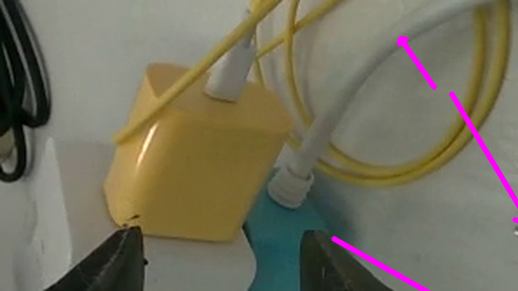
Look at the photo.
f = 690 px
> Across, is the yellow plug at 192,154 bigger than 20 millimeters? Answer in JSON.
{"estimate": true}
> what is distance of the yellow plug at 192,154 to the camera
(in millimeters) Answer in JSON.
{"estimate_mm": 182}
